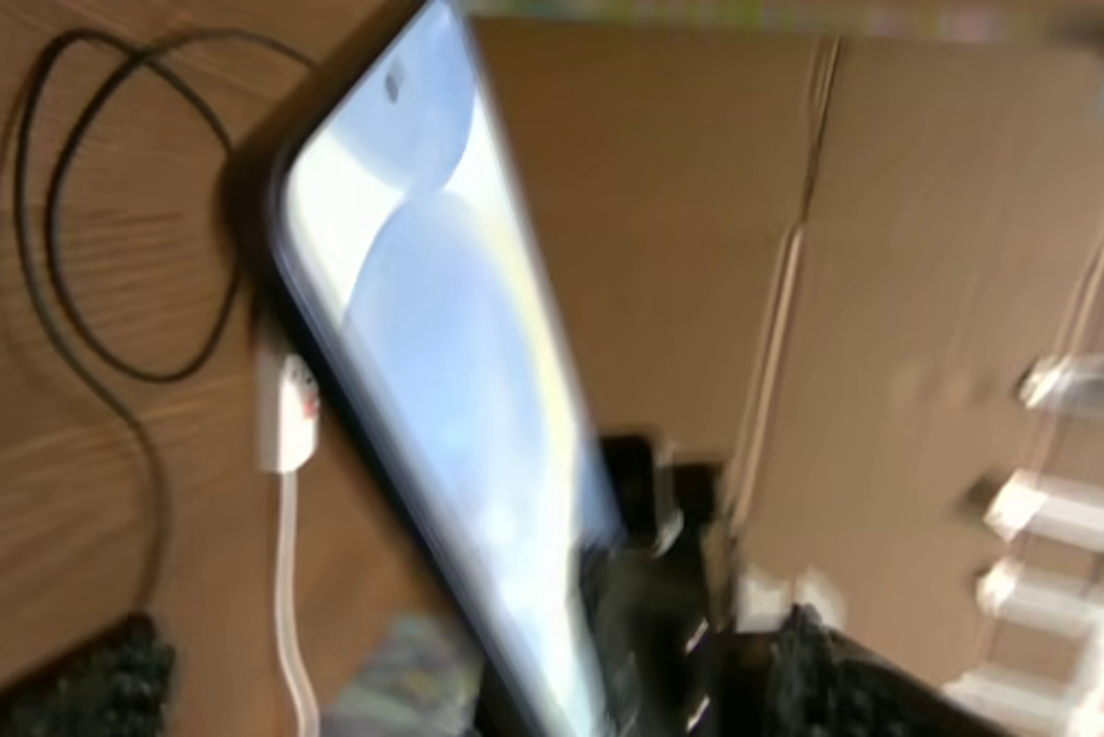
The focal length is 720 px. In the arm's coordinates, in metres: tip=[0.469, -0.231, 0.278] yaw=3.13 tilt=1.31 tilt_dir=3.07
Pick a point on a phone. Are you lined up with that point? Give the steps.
Phone: pixel (374, 207)
Where the gripper would land, going straight down: left of the picture
Gap right in the picture ~ 0.014 m
Gap up in the picture ~ 0.054 m
Picture right, in the arm's axes = (cos(yaw), sin(yaw)) = (cos(3.13), sin(3.13)) = (-1.000, 0.012)
Picture up, in the arm's axes = (-sin(yaw), cos(yaw)) = (-0.012, -1.000)
Move = gap right * picture right + gap up * picture up = 0.014 * (-1.000, 0.012) + 0.054 * (-0.012, -1.000) = (-0.015, -0.054) m
Goal = tip + move = (0.469, -0.231) + (-0.015, -0.054) = (0.454, -0.285) m
Length of the move = sqrt((-0.015)**2 + (-0.054)**2) = 0.056 m
Lined up (within 0.02 m)? 0.056 >= 0.02, so no
